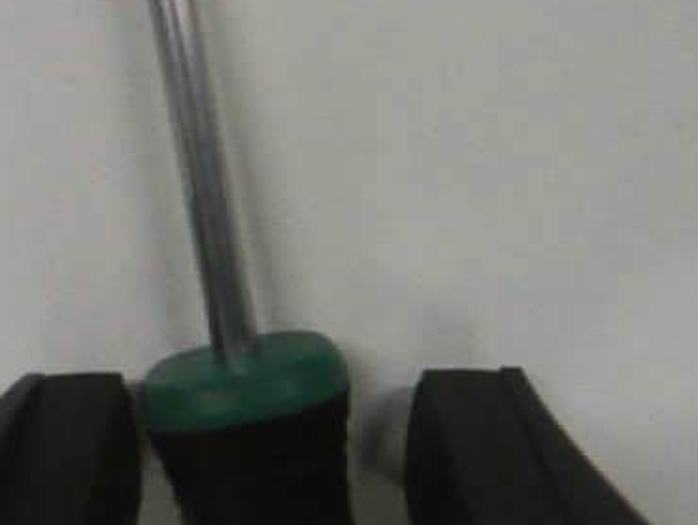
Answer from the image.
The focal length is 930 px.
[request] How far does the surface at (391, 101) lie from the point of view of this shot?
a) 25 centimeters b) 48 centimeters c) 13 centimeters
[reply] c
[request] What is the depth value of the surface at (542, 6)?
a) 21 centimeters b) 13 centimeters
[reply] b
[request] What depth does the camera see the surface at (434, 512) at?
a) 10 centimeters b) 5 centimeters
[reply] a
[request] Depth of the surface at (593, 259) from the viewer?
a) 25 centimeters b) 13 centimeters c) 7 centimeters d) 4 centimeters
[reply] b
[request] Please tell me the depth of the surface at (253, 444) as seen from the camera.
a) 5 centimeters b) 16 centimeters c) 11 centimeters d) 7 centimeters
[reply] c
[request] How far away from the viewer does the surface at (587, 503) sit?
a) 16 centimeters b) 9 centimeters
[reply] b
